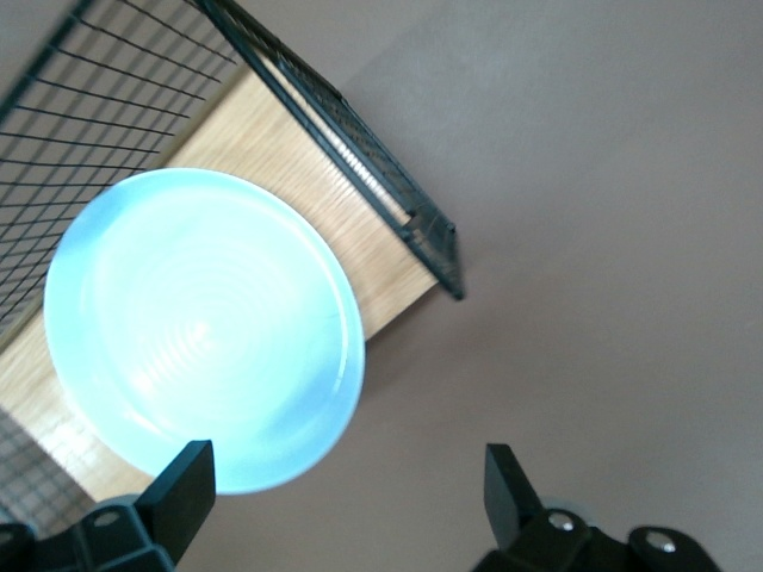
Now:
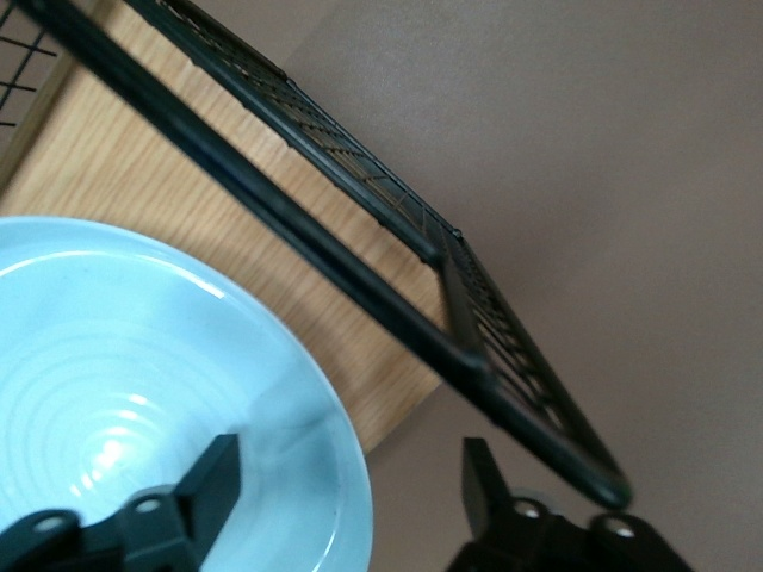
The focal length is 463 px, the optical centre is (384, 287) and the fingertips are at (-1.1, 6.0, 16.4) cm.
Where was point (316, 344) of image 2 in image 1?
[344, 267]
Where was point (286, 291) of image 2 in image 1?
[330, 232]
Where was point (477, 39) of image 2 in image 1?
[483, 86]
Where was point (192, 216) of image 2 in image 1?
[282, 181]
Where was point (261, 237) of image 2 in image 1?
[320, 199]
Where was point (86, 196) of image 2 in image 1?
[221, 162]
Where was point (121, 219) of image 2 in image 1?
[239, 178]
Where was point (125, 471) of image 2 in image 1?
[214, 334]
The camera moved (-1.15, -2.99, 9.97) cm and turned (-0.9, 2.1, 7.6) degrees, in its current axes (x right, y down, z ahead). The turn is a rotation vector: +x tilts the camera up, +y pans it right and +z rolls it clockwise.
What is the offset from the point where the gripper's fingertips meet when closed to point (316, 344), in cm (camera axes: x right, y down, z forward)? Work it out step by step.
Match in image 1: (344, 267)
Lens distortion: small
With the camera's turn undone = (344, 267) rotated by (0.9, -2.1, -7.6) degrees = (324, 266)
Disparity in y = 266 - 344 = -78 px
Pixels from centre = 266 - 287 = -21 px
Depth = (focal length * move down - pixels from centre * move ahead) / disparity = (463 * (-2.99) - (-21) * 9.97) / (-78) = (-1384.37 - (-209.37)) / (-78) = -1175 / (-78) = 15.1 cm
Right of the camera = (x - centre x) * depth / focal length = (316 - 384) * 15.1 / 463 = -2.2 cm
Down from the camera = (y - centre y) * depth / focal length = (344 - 287) * 15.1 / 463 = 1.9 cm
From the fingertips = (right, down, depth) - fingertips = (-2.2, 1.9, 15.1) - (-1.1, 6.0, 16.4) = (-1.1, -4.1, -1.3) cm
Between the fingers? no
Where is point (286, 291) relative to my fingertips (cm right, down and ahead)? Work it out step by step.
Match in image 1: (330, 232)
Lens distortion: small
With the camera's turn undone = (330, 232) rotated by (0.9, -2.1, -7.6) degrees = (305, 233)
Disparity in y = 233 - 291 = -58 px
Pixels from centre = 233 - 287 = -54 px
Depth = (focal length * move down - pixels from centre * move ahead) / disparity = (463 * (-2.99) - (-54) * 9.97) / (-58) = (-1384.37 - (-538.38)) / (-58) = -845.99 / (-58) = 14.6 cm
Right of the camera = (x - centre x) * depth / focal length = (286 - 384) * 14.6 / 463 = -3.1 cm
Down from the camera = (y - centre y) * depth / focal length = (291 - 287) * 14.6 / 463 = 0.1 cm
From the fingertips = (right, down, depth) - fingertips = (-3.1, 0.1, 14.6) - (-1.1, 6.0, 16.4) = (-2.0, -5.9, -1.8) cm
Between the fingers? no
